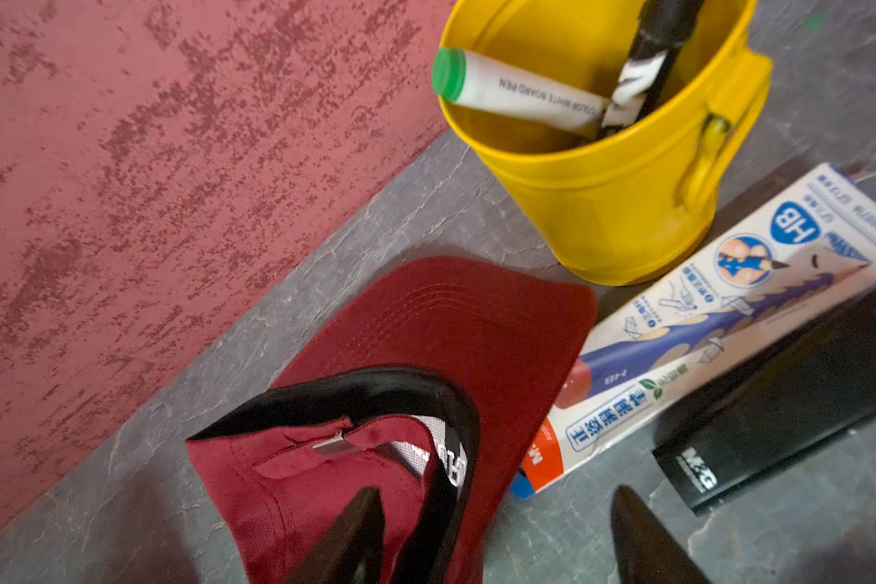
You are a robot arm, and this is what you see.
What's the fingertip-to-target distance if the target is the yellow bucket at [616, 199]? About 9.4 centimetres.
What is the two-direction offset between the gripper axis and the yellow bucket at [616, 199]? 3.9 centimetres to the right / 6.1 centimetres up.
